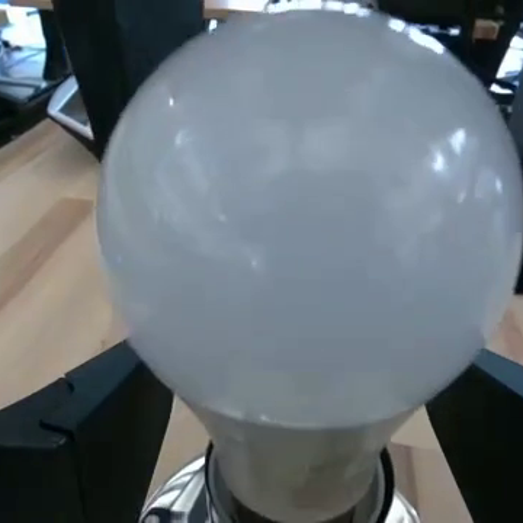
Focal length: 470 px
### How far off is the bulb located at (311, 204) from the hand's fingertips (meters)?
0.066

